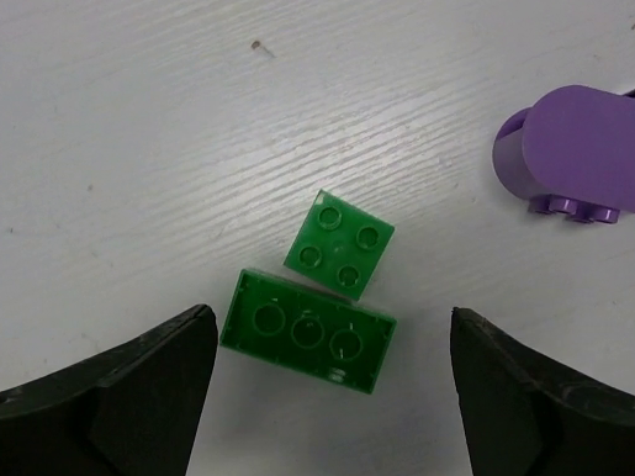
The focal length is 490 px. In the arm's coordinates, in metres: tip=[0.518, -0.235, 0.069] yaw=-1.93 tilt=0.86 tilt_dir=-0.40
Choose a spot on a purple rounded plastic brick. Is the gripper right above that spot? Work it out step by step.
Purple rounded plastic brick: pixel (608, 151)
Where the gripper would land: (331, 303)
Offset right in the picture ≈ 0.096 m
Offset up in the picture ≈ 0.055 m
Picture right, in the arm's axes = (cos(yaw), sin(yaw)) = (cos(-1.93), sin(-1.93)) = (-0.352, -0.936)
Picture up, in the arm's axes = (-sin(yaw), cos(yaw)) = (0.936, -0.352)
Move = offset right × picture right + offset up × picture up = 0.096 × (-0.352, -0.936) + 0.055 × (0.936, -0.352) = (0.018, -0.109) m
Target = tip + move = (0.518, -0.235) + (0.018, -0.109) = (0.536, -0.344) m
Length of the move = √(0.018² + (-0.109)²) = 0.110 m
Lined up (within 0.02 m)? 0.110 ≥ 0.02, so no
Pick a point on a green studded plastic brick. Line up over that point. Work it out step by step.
Green studded plastic brick: pixel (290, 326)
Where the gripper would land: (331, 303)
Offset right in the picture ≈ -0.017 m
Offset up in the picture ≈ -0.009 m
Picture right, in the arm's axes = (cos(yaw), sin(yaw)) = (cos(-1.93), sin(-1.93)) = (-0.352, -0.936)
Picture up, in the arm's axes = (-sin(yaw), cos(yaw)) = (0.936, -0.352)
Move = offset right × picture right + offset up × picture up = -0.017 × (-0.352, -0.936) + (-0.009) × (0.936, -0.352) = (-0.002, 0.019) m
Target = tip + move = (0.518, -0.235) + (-0.002, 0.019) = (0.516, -0.216) m
Length of the move = √((-0.002)² + 0.019²) = 0.019 m
Already lined up (within 0.02 m)? 0.019 < 0.02, so yes
